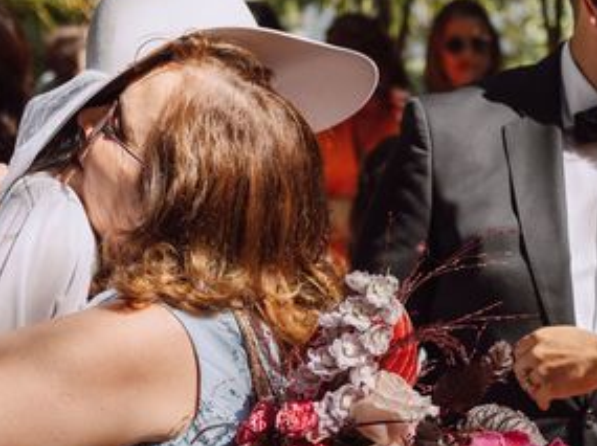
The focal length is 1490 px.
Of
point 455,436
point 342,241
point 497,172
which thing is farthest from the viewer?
point 342,241

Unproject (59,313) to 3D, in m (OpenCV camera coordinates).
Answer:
(-0.32, 0.12, 2.04)

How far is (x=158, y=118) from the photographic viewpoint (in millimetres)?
2073

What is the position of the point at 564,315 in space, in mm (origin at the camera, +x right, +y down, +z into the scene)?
(513, 177, 2853)

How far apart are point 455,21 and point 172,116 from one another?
16.4ft

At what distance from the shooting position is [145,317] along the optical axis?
195 centimetres

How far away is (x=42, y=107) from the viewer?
85.9 inches

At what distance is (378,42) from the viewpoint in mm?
6891

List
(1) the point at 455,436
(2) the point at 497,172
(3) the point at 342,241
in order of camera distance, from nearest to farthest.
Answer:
(1) the point at 455,436
(2) the point at 497,172
(3) the point at 342,241

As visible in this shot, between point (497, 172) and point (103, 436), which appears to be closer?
point (103, 436)

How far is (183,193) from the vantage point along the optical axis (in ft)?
6.63

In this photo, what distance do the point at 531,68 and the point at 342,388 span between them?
1.46 metres

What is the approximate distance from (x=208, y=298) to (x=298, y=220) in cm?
21

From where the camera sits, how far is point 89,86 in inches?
83.4

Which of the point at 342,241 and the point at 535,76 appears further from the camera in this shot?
the point at 342,241

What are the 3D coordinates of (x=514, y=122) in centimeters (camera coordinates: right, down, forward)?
(43, -20, 300)

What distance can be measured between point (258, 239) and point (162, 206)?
147mm

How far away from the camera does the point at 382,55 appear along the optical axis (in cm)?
692

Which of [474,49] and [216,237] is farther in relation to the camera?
[474,49]

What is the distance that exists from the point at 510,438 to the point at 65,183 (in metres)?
0.75

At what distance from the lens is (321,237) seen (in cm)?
222

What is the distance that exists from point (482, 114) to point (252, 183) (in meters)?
1.05

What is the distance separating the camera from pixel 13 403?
1852mm
